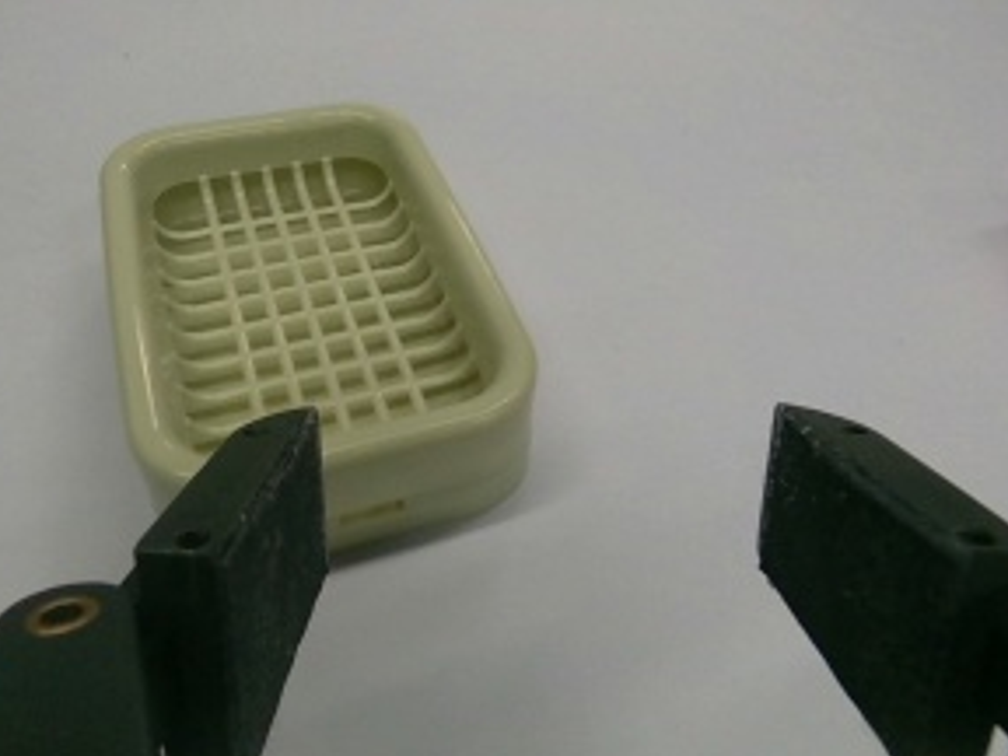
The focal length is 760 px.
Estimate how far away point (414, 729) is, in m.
0.14
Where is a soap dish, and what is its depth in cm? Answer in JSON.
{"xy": [309, 295], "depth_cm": 19.4}
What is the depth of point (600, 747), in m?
0.14
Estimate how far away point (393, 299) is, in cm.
19.3
